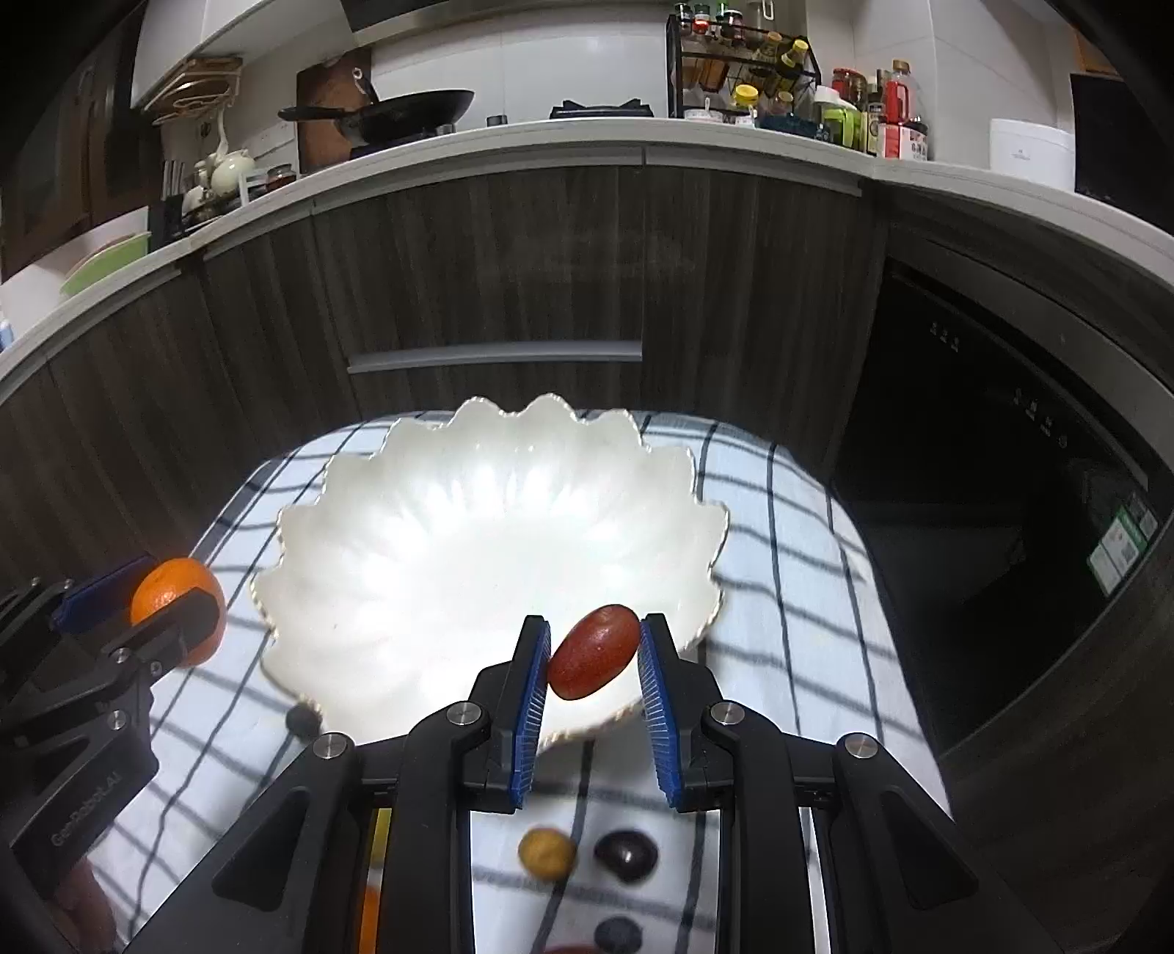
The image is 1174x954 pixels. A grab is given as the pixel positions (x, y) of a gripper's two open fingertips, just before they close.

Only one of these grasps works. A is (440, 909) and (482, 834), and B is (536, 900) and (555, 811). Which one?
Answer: B

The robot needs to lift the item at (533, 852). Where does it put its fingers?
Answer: [[530, 896], [569, 814]]

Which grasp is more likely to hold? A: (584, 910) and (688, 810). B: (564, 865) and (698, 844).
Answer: A

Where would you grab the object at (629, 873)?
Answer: [[616, 818], [646, 891]]

